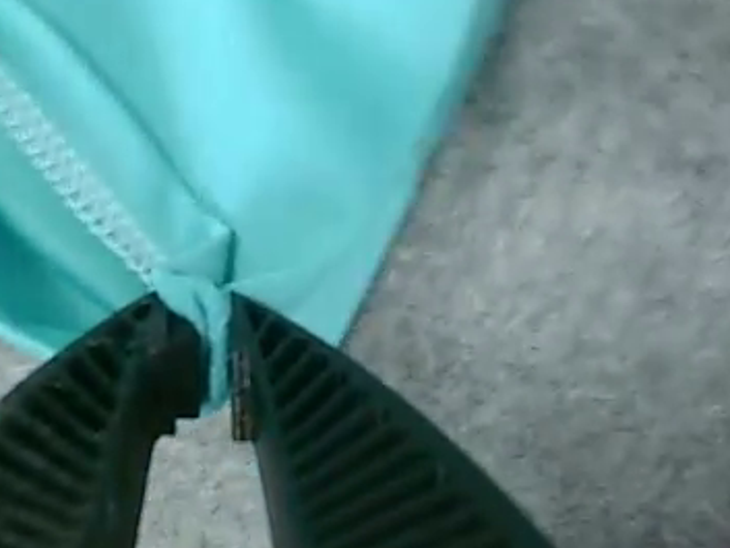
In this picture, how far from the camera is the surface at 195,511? 8.8 inches, roughly.
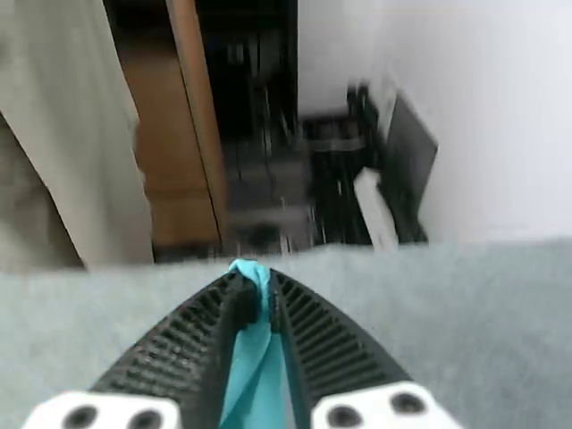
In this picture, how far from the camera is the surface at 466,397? 10.8 inches, roughly.
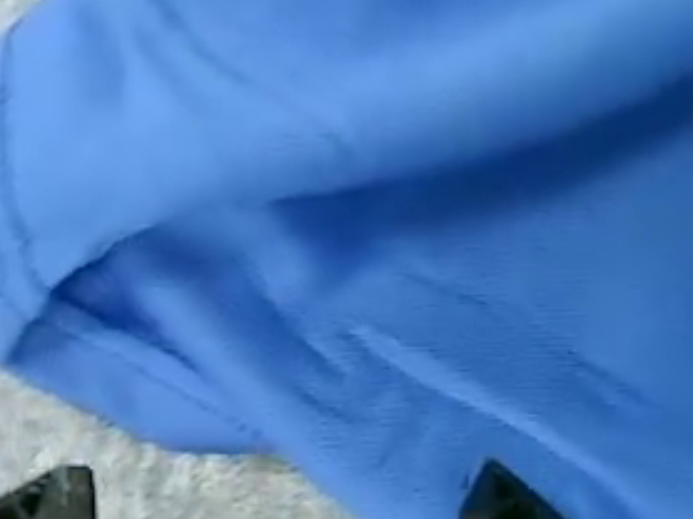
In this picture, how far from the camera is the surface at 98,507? 8.2 inches, roughly.
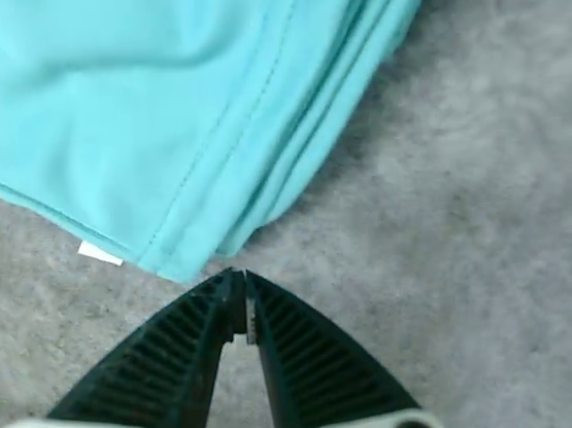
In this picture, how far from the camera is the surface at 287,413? 3.3 inches, roughly.
